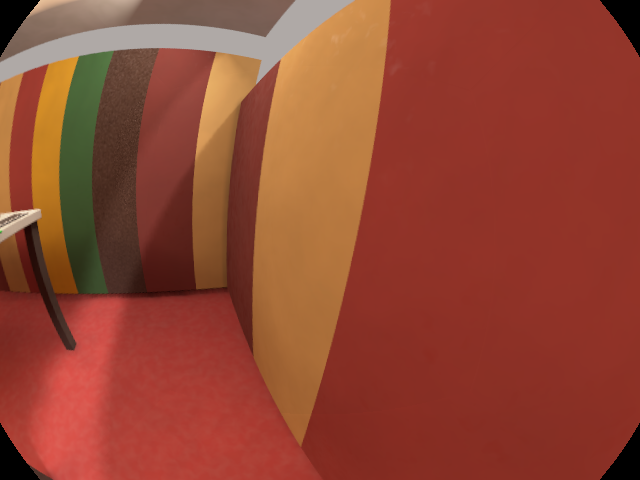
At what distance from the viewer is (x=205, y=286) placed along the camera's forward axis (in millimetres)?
1394

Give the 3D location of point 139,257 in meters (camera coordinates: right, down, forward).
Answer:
(-1.147, 0.111, 1.083)

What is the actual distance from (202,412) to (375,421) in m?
0.78

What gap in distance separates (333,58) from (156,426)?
1264 mm

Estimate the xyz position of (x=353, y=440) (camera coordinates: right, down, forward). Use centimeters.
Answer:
(6.6, 39.5, 30.8)

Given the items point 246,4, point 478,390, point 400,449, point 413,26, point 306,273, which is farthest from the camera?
point 246,4

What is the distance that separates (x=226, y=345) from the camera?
1024 mm

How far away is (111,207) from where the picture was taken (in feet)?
2.94

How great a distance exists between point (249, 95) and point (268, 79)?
0.33 m

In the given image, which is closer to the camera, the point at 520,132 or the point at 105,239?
the point at 520,132

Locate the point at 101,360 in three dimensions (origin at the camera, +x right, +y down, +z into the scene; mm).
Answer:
(-1093, 603, 599)

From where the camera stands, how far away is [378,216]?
27.2cm

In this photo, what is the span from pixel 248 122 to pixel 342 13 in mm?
710

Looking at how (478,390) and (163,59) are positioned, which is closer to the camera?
(478,390)

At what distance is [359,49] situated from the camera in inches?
10.57

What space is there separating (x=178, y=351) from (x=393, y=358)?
3.671 ft

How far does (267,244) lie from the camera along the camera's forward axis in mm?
639

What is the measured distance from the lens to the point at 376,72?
0.813 ft

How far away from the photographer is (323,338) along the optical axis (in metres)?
0.39

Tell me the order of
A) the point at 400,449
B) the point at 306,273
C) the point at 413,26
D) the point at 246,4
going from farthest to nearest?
the point at 246,4 → the point at 306,273 → the point at 400,449 → the point at 413,26

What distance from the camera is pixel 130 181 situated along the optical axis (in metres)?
0.93

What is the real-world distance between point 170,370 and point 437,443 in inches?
43.20
